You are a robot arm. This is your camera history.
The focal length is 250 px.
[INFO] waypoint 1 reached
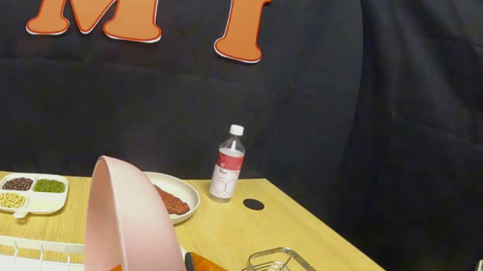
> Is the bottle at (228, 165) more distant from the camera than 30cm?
Yep
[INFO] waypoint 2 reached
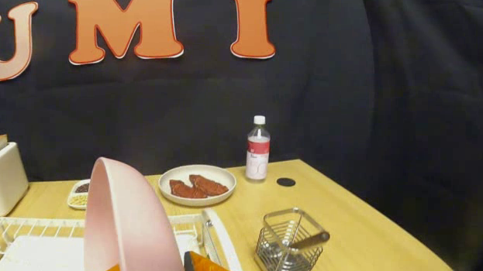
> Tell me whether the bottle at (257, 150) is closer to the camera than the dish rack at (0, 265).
Nope
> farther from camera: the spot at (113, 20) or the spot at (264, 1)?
The spot at (264, 1)
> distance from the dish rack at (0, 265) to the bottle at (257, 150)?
Approx. 64.5cm
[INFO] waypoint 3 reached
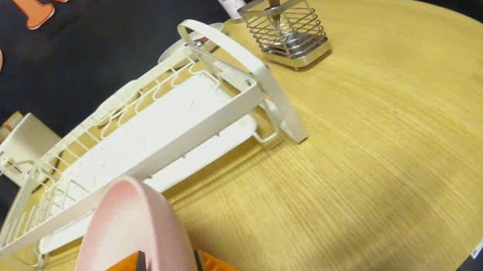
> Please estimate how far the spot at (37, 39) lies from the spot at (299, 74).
Approx. 77.1cm
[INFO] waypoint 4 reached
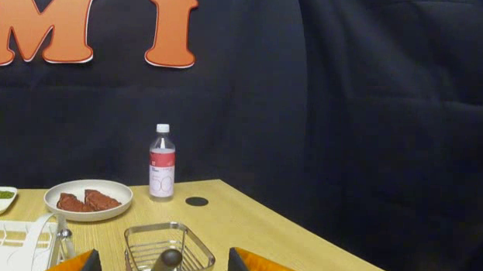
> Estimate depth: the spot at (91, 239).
Approx. 31.6cm
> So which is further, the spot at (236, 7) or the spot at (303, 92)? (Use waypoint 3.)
The spot at (236, 7)
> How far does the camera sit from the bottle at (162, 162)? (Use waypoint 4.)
Approx. 52.9cm
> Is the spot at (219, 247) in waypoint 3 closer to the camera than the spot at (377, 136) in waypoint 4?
Yep
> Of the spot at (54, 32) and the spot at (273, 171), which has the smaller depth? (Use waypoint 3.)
The spot at (273, 171)
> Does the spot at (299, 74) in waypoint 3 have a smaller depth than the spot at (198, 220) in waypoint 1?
Yep
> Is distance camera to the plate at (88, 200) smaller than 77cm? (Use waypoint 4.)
Yep
